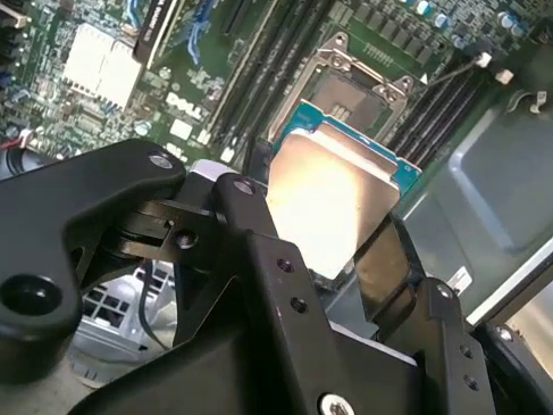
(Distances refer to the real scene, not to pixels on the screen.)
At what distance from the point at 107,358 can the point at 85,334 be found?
2.9 centimetres

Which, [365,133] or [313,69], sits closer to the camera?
[313,69]

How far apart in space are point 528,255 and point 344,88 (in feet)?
0.550

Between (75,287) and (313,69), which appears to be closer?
(75,287)

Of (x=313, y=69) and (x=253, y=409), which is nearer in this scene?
(x=253, y=409)

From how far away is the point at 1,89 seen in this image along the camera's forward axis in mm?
327

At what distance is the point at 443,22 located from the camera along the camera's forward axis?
0.288 m

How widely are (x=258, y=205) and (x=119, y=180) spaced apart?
0.033m

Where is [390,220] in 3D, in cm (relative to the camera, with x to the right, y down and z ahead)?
(3.7, 0.4, 14.4)

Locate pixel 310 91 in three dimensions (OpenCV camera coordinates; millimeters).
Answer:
(25, -82, 319)

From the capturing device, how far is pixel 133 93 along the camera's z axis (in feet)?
1.077

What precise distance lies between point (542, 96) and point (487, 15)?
0.218ft

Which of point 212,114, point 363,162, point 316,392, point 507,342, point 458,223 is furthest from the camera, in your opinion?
point 212,114

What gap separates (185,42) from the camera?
1.009ft

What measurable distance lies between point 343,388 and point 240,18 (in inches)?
10.89

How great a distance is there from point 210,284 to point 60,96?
28.8 centimetres

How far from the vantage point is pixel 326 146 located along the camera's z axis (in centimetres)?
13.5

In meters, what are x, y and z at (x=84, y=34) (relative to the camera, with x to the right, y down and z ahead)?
(-0.125, -0.113, 0.303)

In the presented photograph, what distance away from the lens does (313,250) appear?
5.83 inches

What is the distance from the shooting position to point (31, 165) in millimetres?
364

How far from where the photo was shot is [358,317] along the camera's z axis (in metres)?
0.354

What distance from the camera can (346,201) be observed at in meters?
0.141

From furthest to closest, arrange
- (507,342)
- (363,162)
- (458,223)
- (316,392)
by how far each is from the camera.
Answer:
(458,223), (363,162), (507,342), (316,392)
